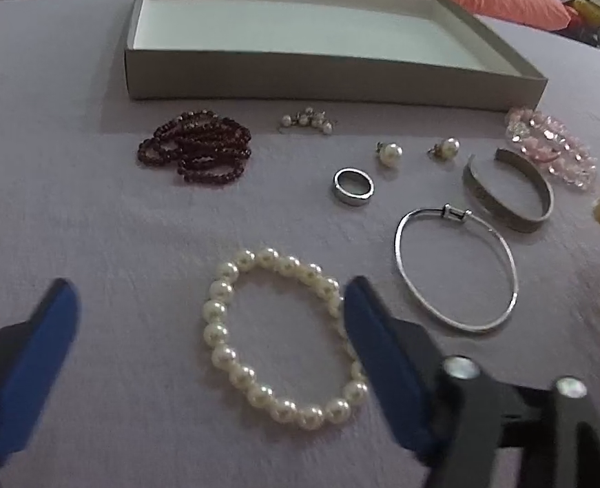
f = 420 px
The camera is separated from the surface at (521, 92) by 291 millimetres.
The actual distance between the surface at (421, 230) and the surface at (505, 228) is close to 58 millimetres.
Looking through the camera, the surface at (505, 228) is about 220 millimetres away.
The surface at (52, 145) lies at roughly 194 millimetres from the camera.
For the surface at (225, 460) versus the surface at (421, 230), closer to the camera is the surface at (225, 460).
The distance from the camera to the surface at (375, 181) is 223 millimetres.
